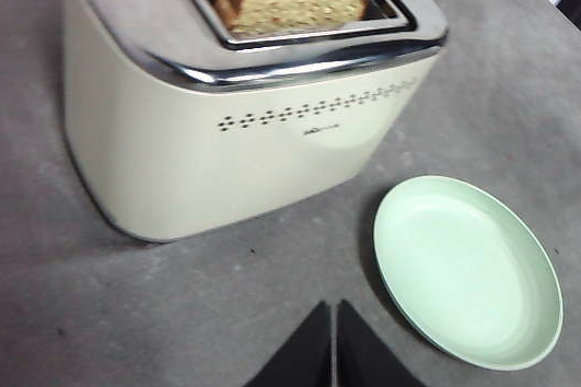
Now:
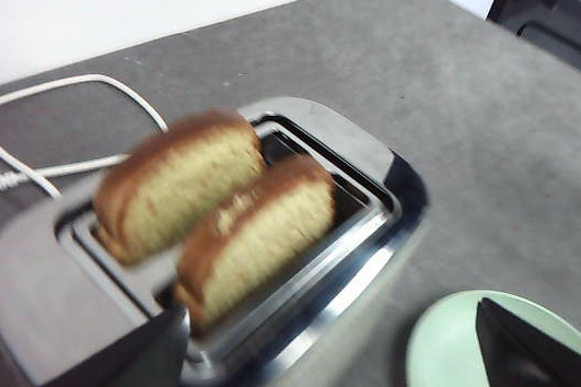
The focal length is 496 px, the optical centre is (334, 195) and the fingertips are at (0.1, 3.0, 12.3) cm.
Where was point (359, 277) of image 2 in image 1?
[371, 48]
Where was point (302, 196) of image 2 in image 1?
out of view
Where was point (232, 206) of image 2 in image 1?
out of view
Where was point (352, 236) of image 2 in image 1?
[375, 25]
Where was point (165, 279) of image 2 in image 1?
out of view
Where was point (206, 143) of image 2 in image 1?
out of view
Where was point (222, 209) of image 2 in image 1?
out of view
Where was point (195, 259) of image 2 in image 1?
out of view
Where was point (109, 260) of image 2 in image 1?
out of view
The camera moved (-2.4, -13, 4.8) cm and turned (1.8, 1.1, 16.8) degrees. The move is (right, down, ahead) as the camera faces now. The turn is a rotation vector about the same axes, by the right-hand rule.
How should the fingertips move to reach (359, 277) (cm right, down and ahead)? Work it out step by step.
In image 1: (371, 48)
Lens distortion: small
With the camera's turn undone = (371, 48) rotated by (-1.8, -1.1, -16.8) degrees = (320, 62)
Parallax in y = 62 − 277 = -215 px
Pixels from centre = 62 − 195 = -133 px
Depth = (focal length × move down − pixels from centre × move ahead) ÷ parallax = (496 × (-13) − (-133) × 4.8) ÷ (-215) = (-6448 − (-638.4)) ÷ (-215) = -5809.6 ÷ (-215) = 27.0 cm
Right of the camera = (x − centre x) × depth ÷ focal length = (359 − 334) × 27.0 ÷ 496 = 1.4 cm
Down from the camera = (y − centre y) × depth ÷ focal length = (277 − 195) × 27.0 ÷ 496 = 4.5 cm
From the fingertips = (right, down, depth) − fingertips = (1.4, 4.5, 27.0) − (0.1, 3.0, 12.3) = (1.3, 1.5, 14.7) cm
Is that point where the fingertips would close? no
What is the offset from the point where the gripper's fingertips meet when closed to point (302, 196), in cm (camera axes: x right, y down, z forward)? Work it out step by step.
In image 1: out of view, so can't triangulate
Depth by eye ≈ 26.3 cm
Right of the camera = (x − centre x) × depth ÷ focal length = (302 − 334) × 26.3 ÷ 496 = -1.7 cm
Down from the camera = (y − centre y) × depth ÷ focal length = (196 − 195) × 26.3 ÷ 496 = 0.1 cm
From the fingertips = (right, down, depth) − fingertips = (-1.7, 0.1, 26.3) − (0.1, 3.0, 12.3) = (-1.8, -2.9, 14.0) cm
Is that point where the fingertips would close? no
